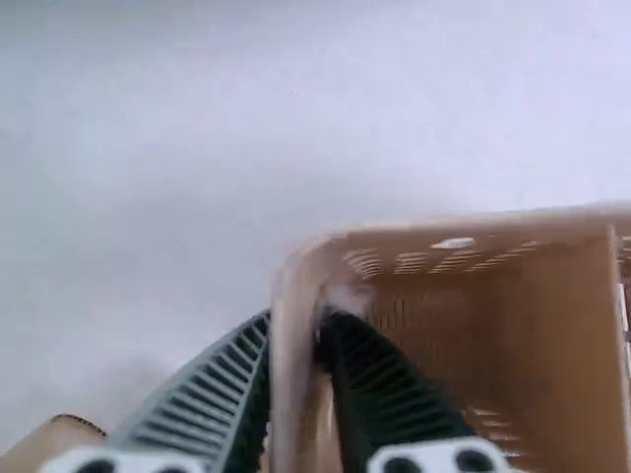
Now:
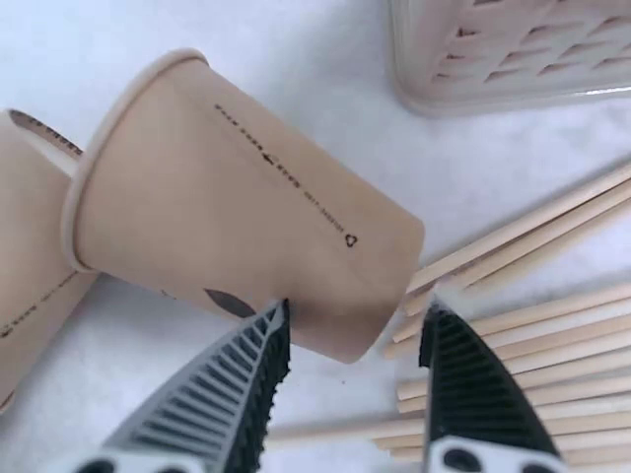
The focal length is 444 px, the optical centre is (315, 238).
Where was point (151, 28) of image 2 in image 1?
[151, 324]
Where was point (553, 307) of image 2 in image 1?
out of view
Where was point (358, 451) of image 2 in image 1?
out of view
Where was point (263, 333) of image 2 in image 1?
on the gripper
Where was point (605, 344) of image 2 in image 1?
out of view
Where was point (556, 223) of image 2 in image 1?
out of view
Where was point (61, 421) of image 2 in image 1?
out of view
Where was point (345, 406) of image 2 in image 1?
out of view
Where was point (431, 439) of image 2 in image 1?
on the gripper
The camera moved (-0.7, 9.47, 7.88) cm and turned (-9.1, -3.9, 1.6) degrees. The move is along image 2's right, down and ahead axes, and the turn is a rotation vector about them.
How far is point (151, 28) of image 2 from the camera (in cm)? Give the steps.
Same point in image 1: (151, 324)
Lens distortion: small
Corrected for the turn = (151, 324) rotated by (9.1, 3.9, -1.6) degrees = (189, 255)
Parallax in y = 255 - 28 = 227 px
Pixels from centre = 255 - 238 = 17 px
Depth = (focal length * move down - pixels from centre * move ahead) / parallax = (444 * 9.47 - 17 * 7.88) / 227 = (4204.68 - 133.96) / 227 = 4070.72 / 227 = 17.9 cm
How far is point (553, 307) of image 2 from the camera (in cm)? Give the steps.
Same point in image 1: out of view, so can't triangulate
Depth: about 16.2 cm
